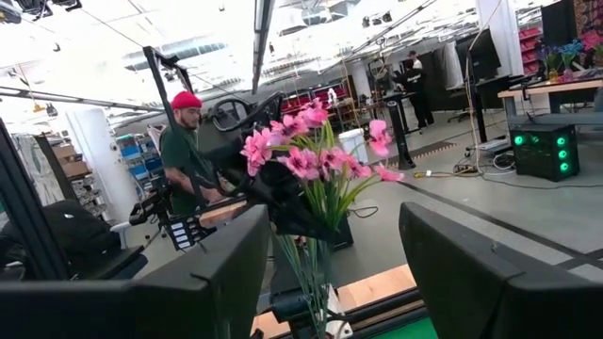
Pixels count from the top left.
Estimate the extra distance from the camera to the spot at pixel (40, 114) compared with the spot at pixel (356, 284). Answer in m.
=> 2.82
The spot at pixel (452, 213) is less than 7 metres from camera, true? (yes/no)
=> Yes
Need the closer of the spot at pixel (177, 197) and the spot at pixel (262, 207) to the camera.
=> spot at pixel (262, 207)
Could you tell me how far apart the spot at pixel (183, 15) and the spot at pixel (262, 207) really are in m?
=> 4.40
